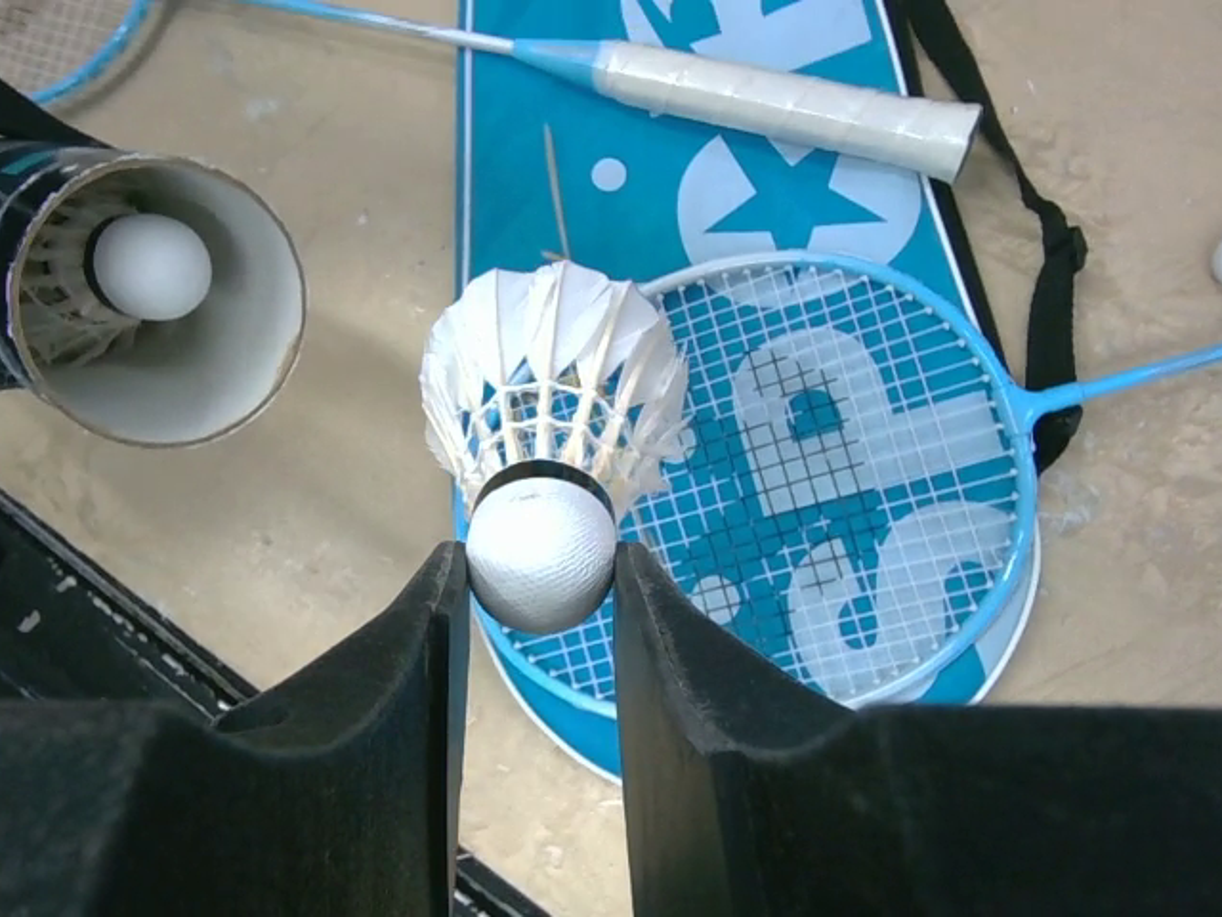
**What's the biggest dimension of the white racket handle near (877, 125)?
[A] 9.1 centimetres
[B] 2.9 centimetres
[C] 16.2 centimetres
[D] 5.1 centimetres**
[C]

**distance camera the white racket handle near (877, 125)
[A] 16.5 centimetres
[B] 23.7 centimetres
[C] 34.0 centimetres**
[C]

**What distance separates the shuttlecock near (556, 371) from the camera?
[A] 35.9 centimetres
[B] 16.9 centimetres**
[B]

